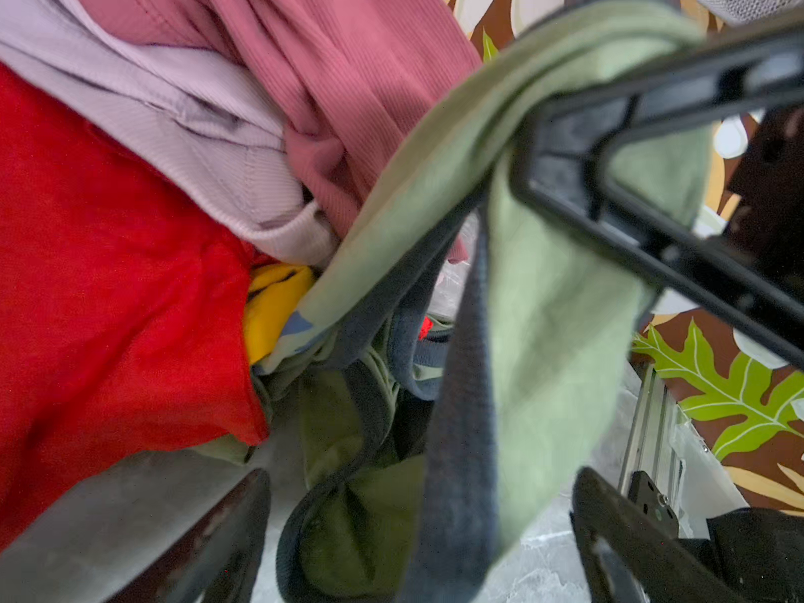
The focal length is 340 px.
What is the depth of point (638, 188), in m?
0.060
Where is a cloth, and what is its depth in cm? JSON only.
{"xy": [183, 105], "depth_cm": 12.8}
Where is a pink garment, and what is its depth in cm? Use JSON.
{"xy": [354, 64], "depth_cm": 13.6}
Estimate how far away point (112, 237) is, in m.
0.121
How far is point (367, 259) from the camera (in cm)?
8.5
